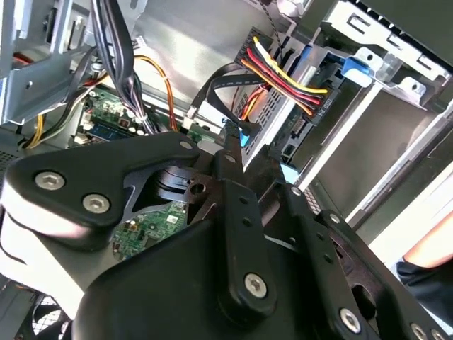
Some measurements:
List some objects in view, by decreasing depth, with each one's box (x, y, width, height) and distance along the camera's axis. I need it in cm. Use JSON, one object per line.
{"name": "green circuit board", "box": [113, 202, 72, 59], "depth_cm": 39.5}
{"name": "green circuit board", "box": [82, 88, 132, 55], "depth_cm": 30.0}
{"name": "orange wire", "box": [135, 55, 43, 76], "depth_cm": 27.7}
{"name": "black flat cable", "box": [63, 47, 34, 56], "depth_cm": 21.1}
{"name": "black flat cable", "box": [207, 74, 58, 51], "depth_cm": 19.9}
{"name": "black flat cable", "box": [101, 0, 33, 89], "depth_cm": 17.7}
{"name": "black cable bundle", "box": [91, 0, 68, 134], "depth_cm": 17.4}
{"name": "black flat cable", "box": [91, 0, 43, 108], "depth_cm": 17.3}

